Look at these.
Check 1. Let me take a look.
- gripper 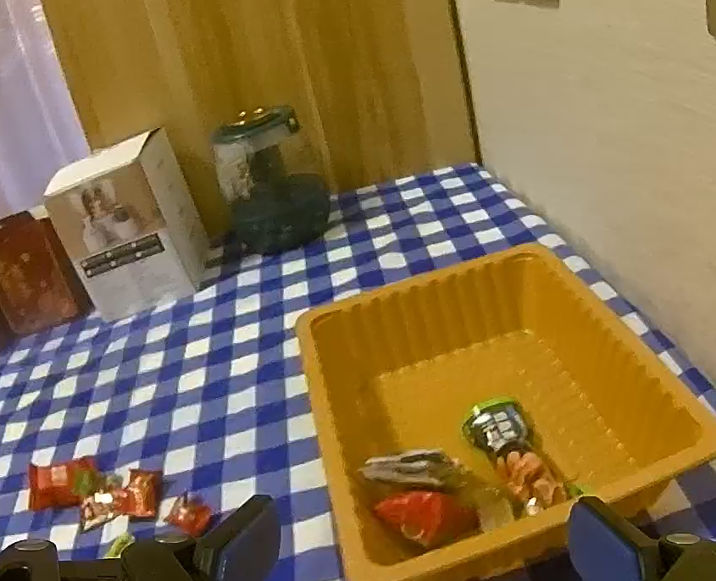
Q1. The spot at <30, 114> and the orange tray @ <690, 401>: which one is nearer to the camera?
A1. The orange tray @ <690, 401>

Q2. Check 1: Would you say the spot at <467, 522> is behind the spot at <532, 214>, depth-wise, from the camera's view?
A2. No

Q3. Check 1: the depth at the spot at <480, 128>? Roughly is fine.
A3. 85 centimeters

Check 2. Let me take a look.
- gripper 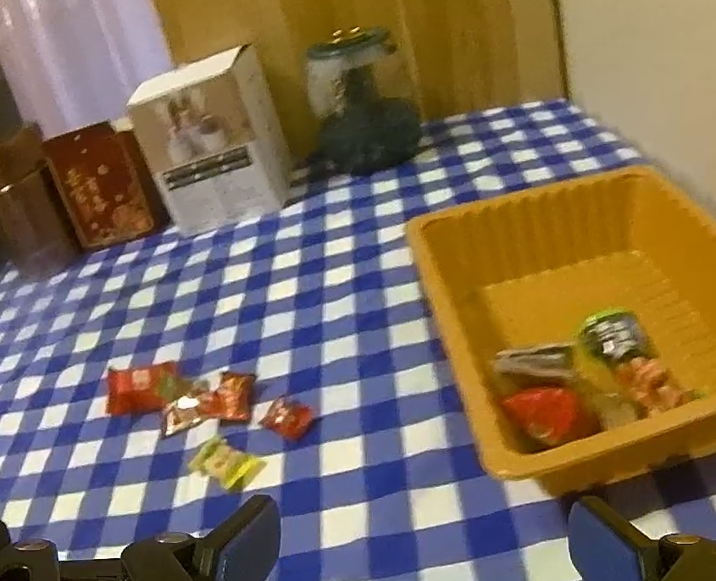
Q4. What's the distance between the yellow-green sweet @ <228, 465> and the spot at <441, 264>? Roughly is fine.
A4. 22 centimeters

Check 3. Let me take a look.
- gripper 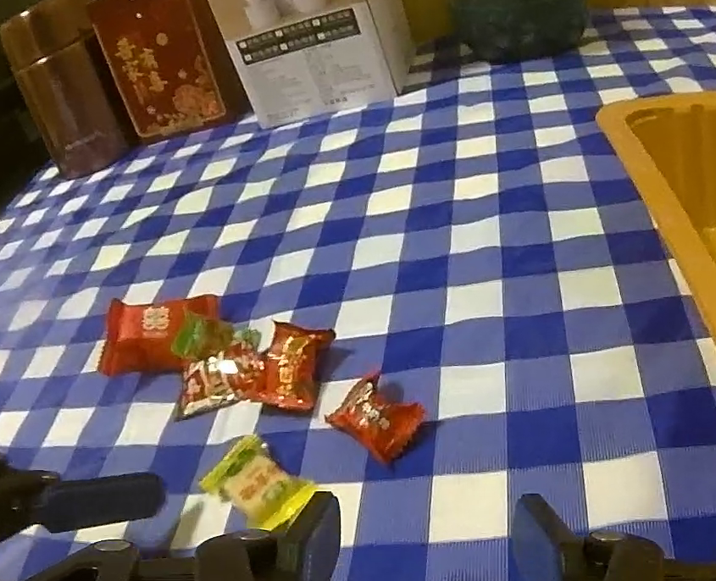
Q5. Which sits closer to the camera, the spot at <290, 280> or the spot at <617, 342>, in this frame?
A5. The spot at <617, 342>

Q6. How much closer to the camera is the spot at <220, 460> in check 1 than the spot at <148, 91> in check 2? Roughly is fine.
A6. 20 centimeters

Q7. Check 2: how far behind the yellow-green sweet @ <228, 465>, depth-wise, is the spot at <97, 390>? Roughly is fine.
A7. 14 centimeters

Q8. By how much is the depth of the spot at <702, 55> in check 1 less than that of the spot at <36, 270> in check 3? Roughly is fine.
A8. 16 centimeters

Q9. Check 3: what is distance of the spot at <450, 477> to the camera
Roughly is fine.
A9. 22 centimeters

